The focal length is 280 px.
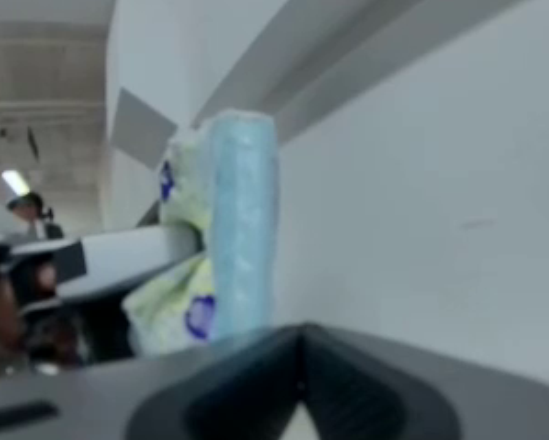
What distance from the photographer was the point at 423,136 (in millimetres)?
393

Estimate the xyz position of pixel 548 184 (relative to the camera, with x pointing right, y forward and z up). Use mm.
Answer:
(354, 263, 39)

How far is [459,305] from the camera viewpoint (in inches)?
15.40

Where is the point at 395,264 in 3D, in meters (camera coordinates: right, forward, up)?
(0.220, 0.479, -0.085)

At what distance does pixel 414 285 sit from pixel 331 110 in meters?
0.374

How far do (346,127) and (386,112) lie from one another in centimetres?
9.3

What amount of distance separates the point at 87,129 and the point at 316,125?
148.76 inches

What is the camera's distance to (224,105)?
66.4 cm

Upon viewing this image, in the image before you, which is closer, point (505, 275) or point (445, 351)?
point (505, 275)

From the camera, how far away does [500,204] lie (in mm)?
320

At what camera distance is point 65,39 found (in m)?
1.719

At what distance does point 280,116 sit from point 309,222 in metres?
0.273

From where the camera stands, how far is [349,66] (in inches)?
18.53

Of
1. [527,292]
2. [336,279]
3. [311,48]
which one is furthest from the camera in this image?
[336,279]

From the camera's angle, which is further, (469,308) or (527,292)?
(469,308)

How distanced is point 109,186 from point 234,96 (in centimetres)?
313.4

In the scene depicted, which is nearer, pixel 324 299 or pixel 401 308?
pixel 401 308

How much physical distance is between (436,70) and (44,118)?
3.461 metres

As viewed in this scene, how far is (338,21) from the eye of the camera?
43.3 centimetres

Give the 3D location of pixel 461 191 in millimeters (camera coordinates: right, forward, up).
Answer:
(280, 362, 39)

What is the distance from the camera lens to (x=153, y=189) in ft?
4.245

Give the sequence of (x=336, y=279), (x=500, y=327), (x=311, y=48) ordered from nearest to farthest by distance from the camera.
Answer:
(x=500, y=327), (x=311, y=48), (x=336, y=279)

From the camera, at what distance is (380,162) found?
0.466 meters
